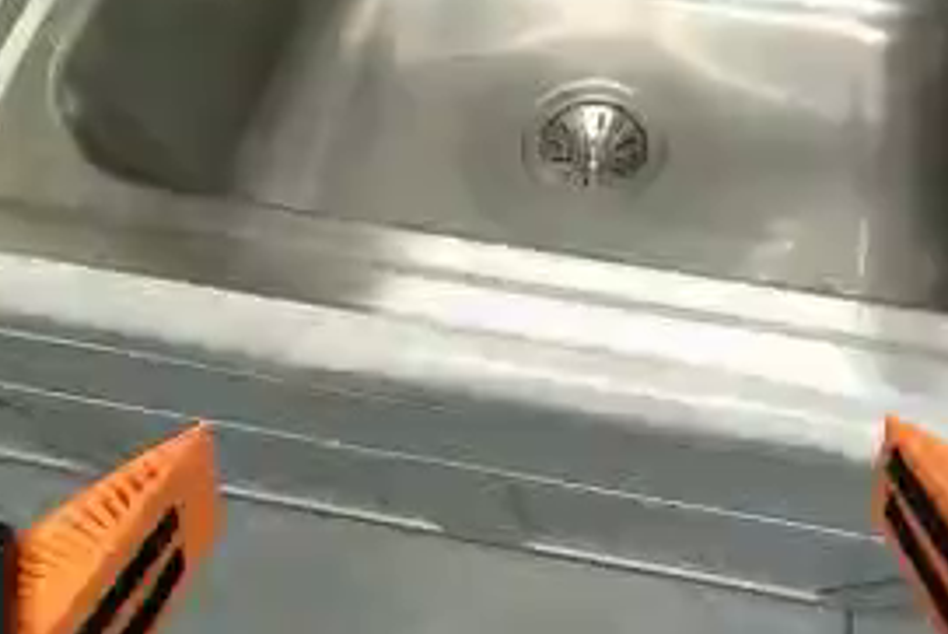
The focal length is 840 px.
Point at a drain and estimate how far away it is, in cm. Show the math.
Pixel: (589, 141)
Endpoints: (526, 138), (652, 138)
Span in pixels = 652 − 526 = 126 px
Actual span ≈ 9.9 cm
Depth = focal length × actual span / span in pixels = 840 × 9.9 / 126 = 66.0 cm
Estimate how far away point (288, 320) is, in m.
0.37
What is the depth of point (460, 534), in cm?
108.9
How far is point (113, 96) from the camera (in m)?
0.47
